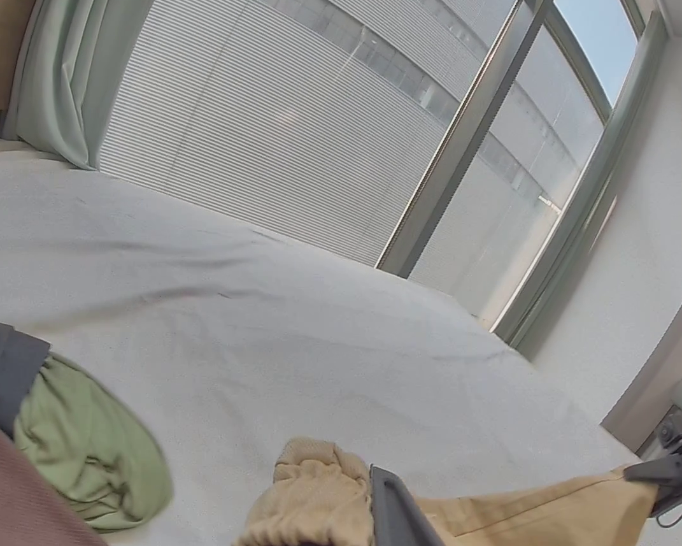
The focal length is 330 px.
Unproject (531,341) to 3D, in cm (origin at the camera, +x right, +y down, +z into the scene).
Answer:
(125.9, 43.9, 195.1)

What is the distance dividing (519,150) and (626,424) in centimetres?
203.3

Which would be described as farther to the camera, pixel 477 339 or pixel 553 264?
pixel 553 264

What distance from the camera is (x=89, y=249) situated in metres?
0.444

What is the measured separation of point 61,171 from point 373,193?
3.779 feet

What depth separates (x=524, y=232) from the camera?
185.8 centimetres

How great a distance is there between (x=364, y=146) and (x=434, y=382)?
104.6 cm

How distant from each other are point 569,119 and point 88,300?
7.716ft

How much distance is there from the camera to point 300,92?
114.9cm

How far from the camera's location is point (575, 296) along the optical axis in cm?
180.3

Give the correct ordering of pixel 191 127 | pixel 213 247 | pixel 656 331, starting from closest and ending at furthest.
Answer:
1. pixel 213 247
2. pixel 191 127
3. pixel 656 331

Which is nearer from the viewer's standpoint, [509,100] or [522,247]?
[509,100]

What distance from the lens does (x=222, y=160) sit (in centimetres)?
113.3

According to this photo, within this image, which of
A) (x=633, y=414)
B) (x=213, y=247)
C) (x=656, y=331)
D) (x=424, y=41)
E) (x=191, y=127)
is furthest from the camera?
(x=633, y=414)

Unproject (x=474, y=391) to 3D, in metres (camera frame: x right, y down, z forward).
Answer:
(0.295, 0.258, 0.665)

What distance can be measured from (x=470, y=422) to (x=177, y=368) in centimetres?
48.1

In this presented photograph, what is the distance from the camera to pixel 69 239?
0.438m

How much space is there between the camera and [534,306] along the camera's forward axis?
189.9 cm

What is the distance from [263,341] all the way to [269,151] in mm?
924

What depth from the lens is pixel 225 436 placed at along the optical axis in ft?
0.928

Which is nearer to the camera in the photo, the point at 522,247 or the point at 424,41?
the point at 424,41

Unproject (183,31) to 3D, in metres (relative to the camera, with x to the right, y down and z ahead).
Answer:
(-0.519, -0.800, 0.899)

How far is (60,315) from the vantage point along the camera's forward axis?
0.968 ft
